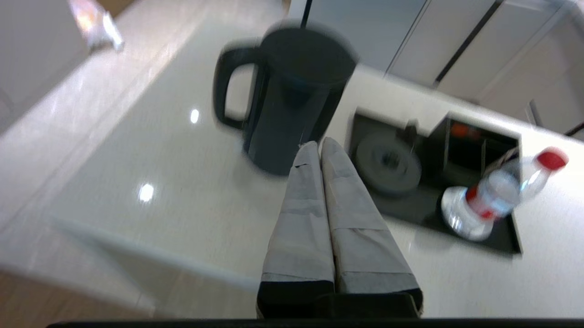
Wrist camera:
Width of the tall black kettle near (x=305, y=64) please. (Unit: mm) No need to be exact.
~176mm
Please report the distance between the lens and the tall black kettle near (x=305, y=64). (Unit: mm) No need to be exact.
~386mm
